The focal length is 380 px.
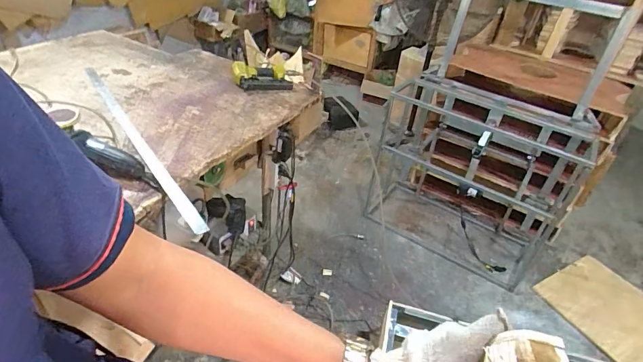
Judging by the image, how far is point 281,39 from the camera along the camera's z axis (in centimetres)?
277.6

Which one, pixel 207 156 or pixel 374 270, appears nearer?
pixel 207 156

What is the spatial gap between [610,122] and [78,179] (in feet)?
5.75

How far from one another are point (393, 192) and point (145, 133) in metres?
1.29

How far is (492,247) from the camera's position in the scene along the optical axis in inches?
70.89

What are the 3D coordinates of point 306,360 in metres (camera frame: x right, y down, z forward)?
(-0.014, 0.164, 0.346)

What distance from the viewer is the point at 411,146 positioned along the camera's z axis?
1845 mm

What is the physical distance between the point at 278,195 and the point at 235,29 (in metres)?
1.67

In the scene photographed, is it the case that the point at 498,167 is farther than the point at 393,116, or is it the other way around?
the point at 393,116

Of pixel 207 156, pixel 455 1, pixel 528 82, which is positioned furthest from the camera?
pixel 455 1

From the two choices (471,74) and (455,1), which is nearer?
(471,74)

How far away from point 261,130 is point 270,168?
0.26 meters

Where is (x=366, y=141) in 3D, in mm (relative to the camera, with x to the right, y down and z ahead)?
(272, -239, 2288)

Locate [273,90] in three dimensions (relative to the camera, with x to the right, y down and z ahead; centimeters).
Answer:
(-16.6, -31.5, 132.0)

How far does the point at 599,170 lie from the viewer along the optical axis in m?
1.75

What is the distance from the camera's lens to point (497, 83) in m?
1.56

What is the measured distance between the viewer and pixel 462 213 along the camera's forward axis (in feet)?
6.26

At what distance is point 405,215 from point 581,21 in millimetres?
1190

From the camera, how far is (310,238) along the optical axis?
1771 millimetres

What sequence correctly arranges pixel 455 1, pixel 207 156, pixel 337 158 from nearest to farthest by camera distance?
1. pixel 207 156
2. pixel 455 1
3. pixel 337 158

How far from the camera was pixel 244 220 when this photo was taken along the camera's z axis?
4.666 ft

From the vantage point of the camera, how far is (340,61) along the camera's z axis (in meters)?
2.68

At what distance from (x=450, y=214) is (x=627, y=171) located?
2.993ft
